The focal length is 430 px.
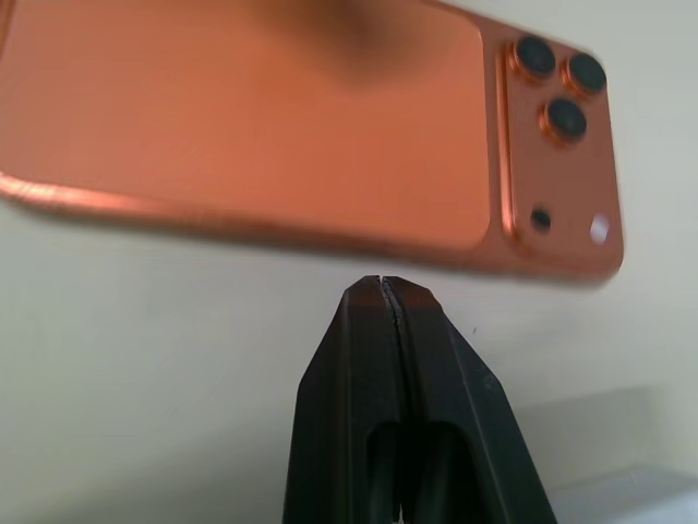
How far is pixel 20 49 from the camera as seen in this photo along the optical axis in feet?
0.33

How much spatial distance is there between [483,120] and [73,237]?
0.12 m

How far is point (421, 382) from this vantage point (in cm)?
6.2

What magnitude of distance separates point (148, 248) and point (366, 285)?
0.175ft

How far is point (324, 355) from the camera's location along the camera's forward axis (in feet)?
0.23

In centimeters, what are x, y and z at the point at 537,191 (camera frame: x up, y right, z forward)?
(2.1, 5.9, 13.1)

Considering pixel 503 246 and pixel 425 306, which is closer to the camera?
pixel 425 306

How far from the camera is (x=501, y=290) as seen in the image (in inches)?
5.00

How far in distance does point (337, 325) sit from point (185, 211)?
0.05 metres

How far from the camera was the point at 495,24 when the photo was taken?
142mm

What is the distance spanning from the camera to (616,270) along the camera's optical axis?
0.453 ft

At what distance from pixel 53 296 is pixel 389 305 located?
7.5 cm

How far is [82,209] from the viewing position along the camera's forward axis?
0.10 metres

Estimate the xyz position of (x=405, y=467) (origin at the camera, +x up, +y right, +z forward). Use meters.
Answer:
(-0.030, 0.009, 0.061)

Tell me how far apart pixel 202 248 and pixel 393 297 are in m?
0.05

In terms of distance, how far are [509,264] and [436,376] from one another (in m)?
0.07

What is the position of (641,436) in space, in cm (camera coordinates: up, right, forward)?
(-5.2, 8.9, 12.7)

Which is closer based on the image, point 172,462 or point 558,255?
point 172,462

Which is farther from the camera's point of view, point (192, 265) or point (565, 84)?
point (565, 84)

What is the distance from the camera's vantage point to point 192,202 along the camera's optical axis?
0.335ft

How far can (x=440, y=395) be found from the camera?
2.38 inches
